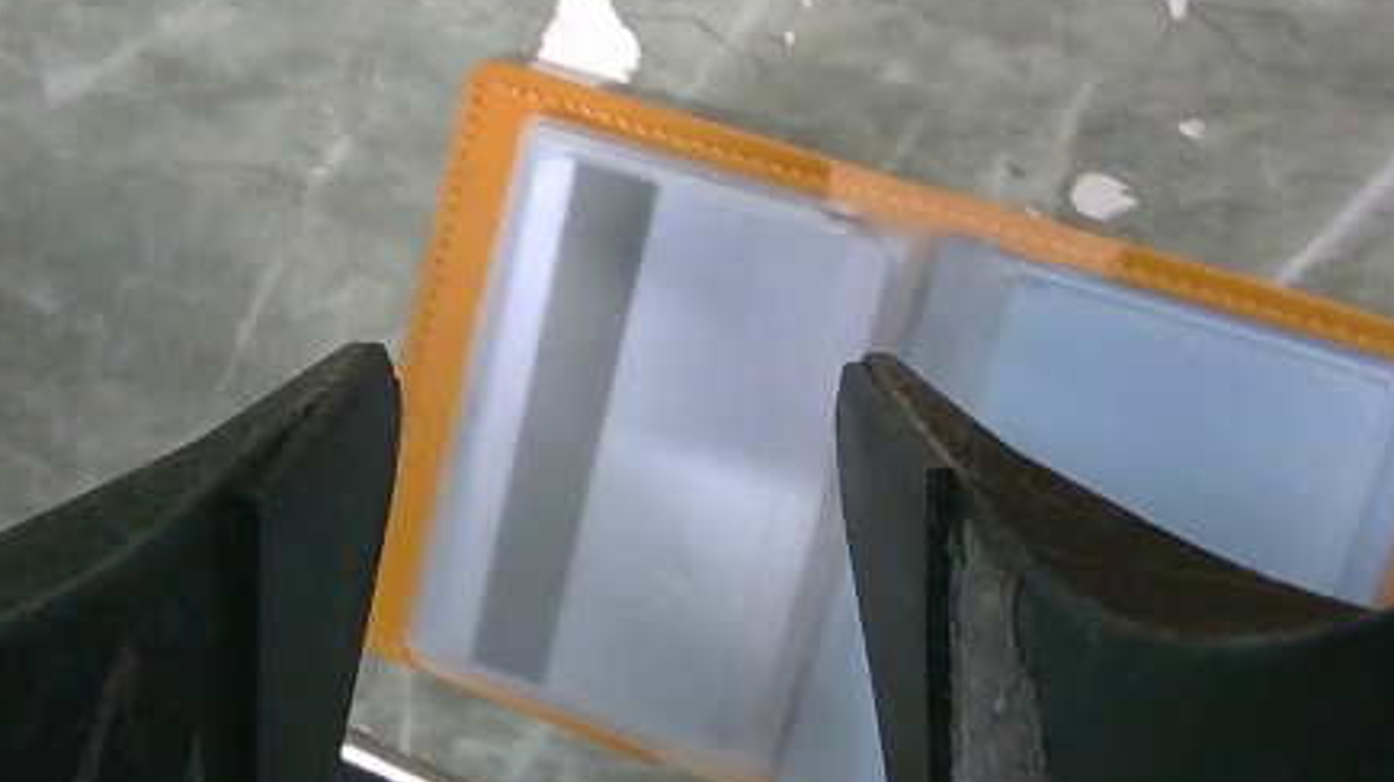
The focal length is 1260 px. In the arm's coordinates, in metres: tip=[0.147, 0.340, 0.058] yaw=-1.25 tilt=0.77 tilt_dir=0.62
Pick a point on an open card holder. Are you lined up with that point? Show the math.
Open card holder: pixel (1155, 399)
Spot straight below the gripper: (723, 299)
Gap right in the image ≈ 0.062 m
Gap up in the image ≈ -0.011 m
Image right, in the arm's axes = (cos(yaw), sin(yaw)) = (cos(-1.25), sin(-1.25)) = (0.315, -0.949)
Image up, in the arm's axes = (-sin(yaw), cos(yaw)) = (0.949, 0.315)
Move = gap right × image right + gap up × image up = 0.062 × (0.315, -0.949) + (-0.011) × (0.949, 0.315) = (0.009, -0.062) m
Goal = tip + move = (0.147, 0.340) + (0.009, -0.062) = (0.156, 0.278) m
Distance to move = √(0.009² + (-0.062)²) = 0.063 m
Lined up (within 0.02 m)? 0.063 ≥ 0.02, so no
